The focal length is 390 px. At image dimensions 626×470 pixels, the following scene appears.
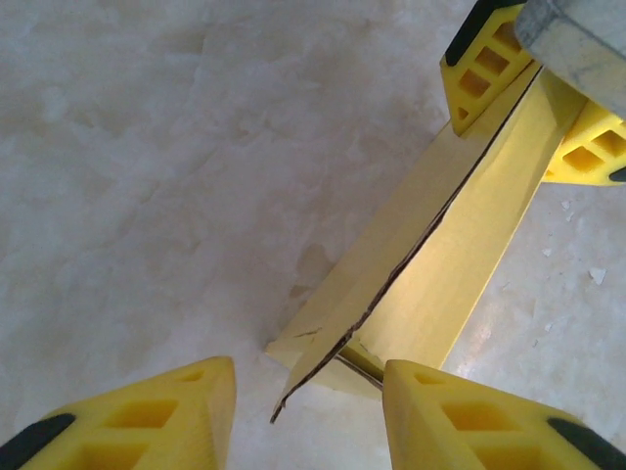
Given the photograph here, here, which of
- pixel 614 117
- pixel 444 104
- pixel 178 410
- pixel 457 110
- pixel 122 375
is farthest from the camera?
pixel 444 104

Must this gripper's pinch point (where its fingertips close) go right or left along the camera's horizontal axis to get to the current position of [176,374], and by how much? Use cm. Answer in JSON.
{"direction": "left", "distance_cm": 2.8}

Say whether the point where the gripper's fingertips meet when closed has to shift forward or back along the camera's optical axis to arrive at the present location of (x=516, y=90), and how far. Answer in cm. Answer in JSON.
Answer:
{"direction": "forward", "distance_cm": 4.2}

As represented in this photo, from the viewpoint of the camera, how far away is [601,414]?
251 mm

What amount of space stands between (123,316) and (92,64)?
0.18 meters

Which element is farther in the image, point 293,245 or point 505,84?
point 293,245

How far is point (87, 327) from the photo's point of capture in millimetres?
216

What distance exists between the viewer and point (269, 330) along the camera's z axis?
23.2 cm

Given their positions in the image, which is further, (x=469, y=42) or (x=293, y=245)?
(x=293, y=245)

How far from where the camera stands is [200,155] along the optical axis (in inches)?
10.22

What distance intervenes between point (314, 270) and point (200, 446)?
0.18 meters

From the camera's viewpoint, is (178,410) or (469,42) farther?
(469,42)

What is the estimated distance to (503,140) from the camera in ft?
0.42

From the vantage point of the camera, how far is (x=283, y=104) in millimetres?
283

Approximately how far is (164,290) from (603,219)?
1.089 feet

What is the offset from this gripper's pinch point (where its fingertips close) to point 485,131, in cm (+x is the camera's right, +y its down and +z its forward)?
(6.4, -7.3, 4.4)

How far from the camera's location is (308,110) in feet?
0.94

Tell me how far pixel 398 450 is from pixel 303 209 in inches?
7.57

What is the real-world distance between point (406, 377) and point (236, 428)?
165 mm

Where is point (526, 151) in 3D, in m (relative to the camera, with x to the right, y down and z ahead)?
(0.076, -0.030, 0.131)

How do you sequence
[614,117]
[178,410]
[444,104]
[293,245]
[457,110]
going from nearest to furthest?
[178,410]
[614,117]
[457,110]
[293,245]
[444,104]

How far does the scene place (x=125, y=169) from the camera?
0.812 ft

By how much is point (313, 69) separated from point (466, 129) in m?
0.17

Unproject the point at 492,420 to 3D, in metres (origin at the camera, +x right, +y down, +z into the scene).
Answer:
(0.034, 0.033, 0.070)

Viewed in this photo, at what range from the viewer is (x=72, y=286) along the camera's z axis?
22.1 cm

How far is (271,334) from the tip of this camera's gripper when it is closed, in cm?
14.2

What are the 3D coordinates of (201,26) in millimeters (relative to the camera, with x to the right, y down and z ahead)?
(-80, -161, 292)
